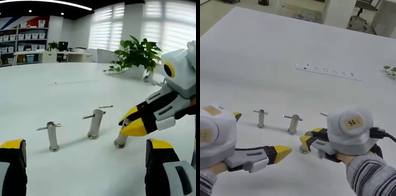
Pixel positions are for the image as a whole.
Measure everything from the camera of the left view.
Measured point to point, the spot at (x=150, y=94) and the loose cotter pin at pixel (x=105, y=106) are 0.3 m apart.
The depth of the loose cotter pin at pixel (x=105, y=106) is 0.4 m.
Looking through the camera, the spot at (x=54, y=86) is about 0.4 m away.
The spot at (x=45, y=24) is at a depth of 3.8 m.
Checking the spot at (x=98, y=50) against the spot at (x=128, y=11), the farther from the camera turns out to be the spot at (x=128, y=11).
